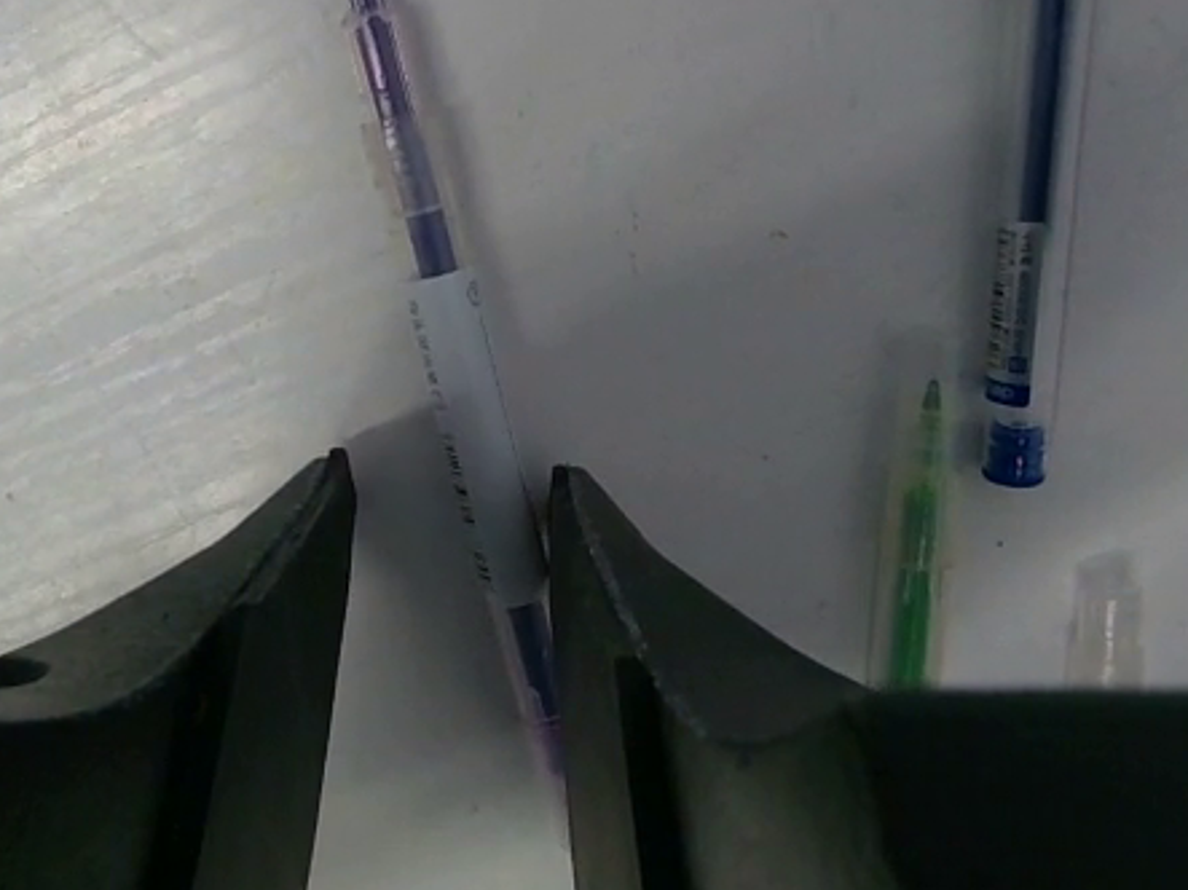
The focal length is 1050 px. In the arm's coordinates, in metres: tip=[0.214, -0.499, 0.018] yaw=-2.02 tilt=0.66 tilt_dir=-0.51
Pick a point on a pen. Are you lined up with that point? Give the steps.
Pen: at (451, 339)
Going straight down, the gripper lands at: (450, 481)
Gap right in the image ≈ 0.000 m
Gap up in the image ≈ 0.021 m
Image right, in the arm's axes = (cos(yaw), sin(yaw)) = (cos(-2.02), sin(-2.02)) = (-0.434, -0.901)
Image up, in the arm's axes = (-sin(yaw), cos(yaw)) = (0.901, -0.434)
Move = gap right × image right + gap up × image up = 0.000 × (-0.434, -0.901) + 0.021 × (0.901, -0.434) = (0.019, -0.009) m
New position = tip + move = (0.214, -0.499) + (0.019, -0.009) = (0.233, -0.508) m
Length of the move = √(0.019² + (-0.009)²) = 0.021 m
Lined up (within 0.02 m)? 0.021 ≥ 0.02, so no
